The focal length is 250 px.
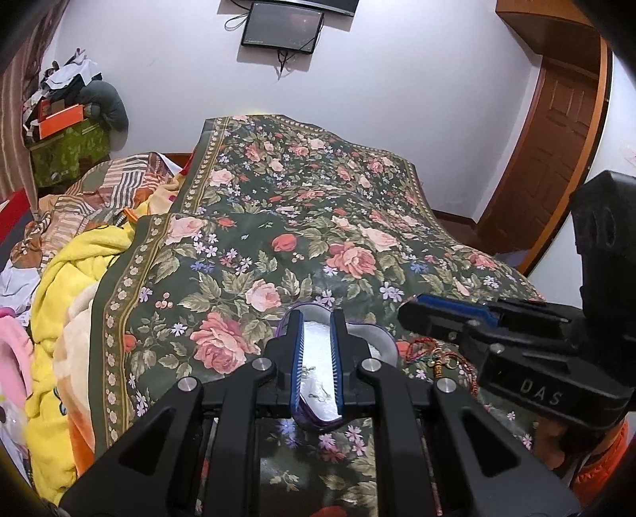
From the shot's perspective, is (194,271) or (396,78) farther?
(396,78)

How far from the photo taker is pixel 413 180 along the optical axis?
83.1 cm

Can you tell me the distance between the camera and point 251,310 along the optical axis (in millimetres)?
221

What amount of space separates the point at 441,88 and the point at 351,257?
1.733 m

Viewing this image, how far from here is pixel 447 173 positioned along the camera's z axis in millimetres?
1752

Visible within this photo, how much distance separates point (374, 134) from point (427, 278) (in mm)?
1470

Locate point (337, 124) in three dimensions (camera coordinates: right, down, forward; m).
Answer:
(0.114, -0.836, 1.387)

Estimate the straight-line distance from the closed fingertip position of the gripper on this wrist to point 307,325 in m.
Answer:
0.074

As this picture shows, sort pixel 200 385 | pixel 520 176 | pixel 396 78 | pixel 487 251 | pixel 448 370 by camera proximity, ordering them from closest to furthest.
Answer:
1. pixel 200 385
2. pixel 448 370
3. pixel 396 78
4. pixel 520 176
5. pixel 487 251

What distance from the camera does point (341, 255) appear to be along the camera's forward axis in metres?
0.279

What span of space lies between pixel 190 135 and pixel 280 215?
1355mm

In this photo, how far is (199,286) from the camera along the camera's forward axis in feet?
0.712

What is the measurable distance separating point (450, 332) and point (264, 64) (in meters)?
1.513

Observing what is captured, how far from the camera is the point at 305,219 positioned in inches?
13.26

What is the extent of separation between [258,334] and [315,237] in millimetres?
135

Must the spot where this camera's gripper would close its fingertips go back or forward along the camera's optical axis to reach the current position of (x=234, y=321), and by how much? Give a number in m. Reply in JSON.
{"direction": "forward", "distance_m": 0.073}

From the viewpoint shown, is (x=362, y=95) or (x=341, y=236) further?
(x=362, y=95)

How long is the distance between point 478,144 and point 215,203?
210.0 cm

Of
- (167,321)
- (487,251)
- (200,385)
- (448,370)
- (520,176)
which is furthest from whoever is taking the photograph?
(487,251)

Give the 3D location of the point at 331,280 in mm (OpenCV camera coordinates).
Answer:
(12, 25, 250)

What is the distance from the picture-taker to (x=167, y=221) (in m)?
0.282

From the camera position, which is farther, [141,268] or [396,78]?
[396,78]

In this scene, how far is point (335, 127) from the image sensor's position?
4.581 ft

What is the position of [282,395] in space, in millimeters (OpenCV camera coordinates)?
(-12, 45, 69)

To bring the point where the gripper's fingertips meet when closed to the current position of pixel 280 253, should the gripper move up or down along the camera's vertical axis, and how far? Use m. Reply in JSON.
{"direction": "up", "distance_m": 0.038}

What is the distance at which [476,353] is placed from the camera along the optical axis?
85 mm

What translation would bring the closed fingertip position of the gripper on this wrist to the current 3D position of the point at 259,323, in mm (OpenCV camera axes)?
(-54, 26, 79)
